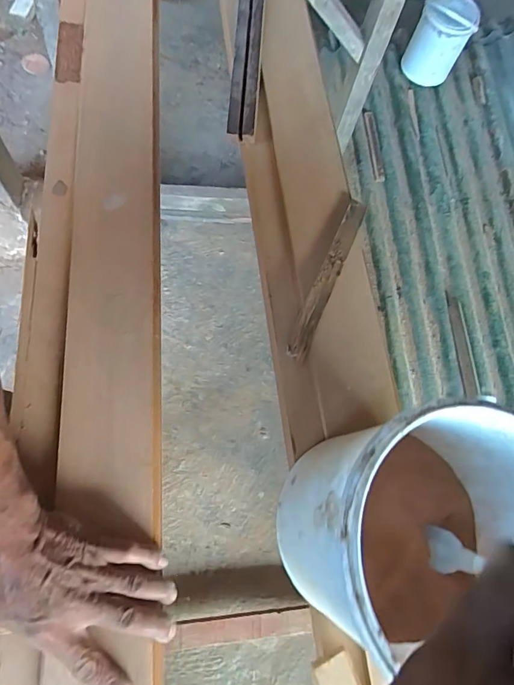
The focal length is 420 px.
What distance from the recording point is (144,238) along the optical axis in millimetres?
466

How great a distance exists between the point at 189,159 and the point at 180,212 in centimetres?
27.9

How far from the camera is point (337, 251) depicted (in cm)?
51.2

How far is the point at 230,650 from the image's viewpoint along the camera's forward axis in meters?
1.14

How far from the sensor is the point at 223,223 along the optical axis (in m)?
1.51

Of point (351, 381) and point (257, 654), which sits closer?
point (351, 381)

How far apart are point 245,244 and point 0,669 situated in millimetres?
1373

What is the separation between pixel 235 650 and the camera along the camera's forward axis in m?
1.14

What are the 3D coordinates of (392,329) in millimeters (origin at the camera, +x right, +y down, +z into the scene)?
(414, -40, 1290)

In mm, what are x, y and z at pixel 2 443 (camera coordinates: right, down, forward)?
(-197, 79, 326)

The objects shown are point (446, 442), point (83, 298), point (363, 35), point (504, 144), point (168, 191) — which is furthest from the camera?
point (504, 144)

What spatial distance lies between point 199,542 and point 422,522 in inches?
38.17

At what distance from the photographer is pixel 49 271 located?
0.46 metres

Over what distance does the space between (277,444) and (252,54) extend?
3.452 ft

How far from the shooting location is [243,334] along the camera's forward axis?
1.42 m

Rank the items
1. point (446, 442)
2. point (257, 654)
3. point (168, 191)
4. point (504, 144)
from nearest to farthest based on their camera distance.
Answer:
point (446, 442) → point (257, 654) → point (168, 191) → point (504, 144)

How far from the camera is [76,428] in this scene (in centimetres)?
40.9

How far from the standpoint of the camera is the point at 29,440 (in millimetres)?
402

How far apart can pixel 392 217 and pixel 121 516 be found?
1329 millimetres

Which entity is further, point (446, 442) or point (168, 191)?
point (168, 191)

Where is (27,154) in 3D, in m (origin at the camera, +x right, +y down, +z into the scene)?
(-0.813, -0.666, 1.490)

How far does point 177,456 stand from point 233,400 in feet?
0.80

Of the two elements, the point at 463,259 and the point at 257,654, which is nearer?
the point at 257,654
